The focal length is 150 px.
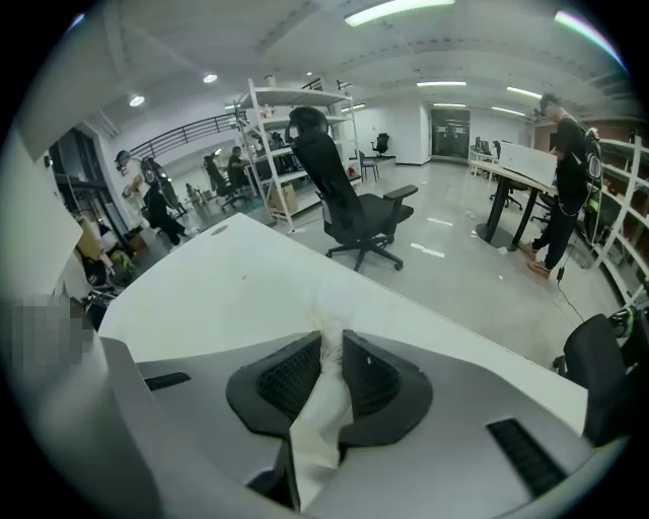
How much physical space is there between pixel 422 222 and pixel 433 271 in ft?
2.737

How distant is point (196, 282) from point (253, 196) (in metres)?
3.670

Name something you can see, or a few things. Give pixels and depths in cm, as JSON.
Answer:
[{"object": "white tissue", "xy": [321, 395], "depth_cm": 9.4}, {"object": "tabletop", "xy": [233, 274], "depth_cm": 21.3}, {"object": "black office chair", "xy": [345, 198], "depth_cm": 72.0}]

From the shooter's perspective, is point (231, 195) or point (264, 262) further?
point (231, 195)

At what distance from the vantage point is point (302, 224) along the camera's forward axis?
209.3cm

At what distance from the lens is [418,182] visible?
2.948 m

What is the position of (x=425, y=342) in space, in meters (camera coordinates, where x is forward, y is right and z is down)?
(0.105, 0.075, 0.068)

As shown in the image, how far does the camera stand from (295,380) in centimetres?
7.8

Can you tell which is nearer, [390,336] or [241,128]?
[390,336]

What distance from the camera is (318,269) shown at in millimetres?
190

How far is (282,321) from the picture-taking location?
5.22 inches

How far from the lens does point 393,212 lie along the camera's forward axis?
0.818m

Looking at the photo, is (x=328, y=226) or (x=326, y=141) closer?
(x=326, y=141)

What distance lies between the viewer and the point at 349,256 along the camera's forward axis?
1.405 m

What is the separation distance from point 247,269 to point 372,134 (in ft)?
22.753

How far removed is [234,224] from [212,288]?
0.866 ft

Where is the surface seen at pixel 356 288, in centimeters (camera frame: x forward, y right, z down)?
(14.2, 2.3, 2.8)

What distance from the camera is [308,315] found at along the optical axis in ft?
0.433
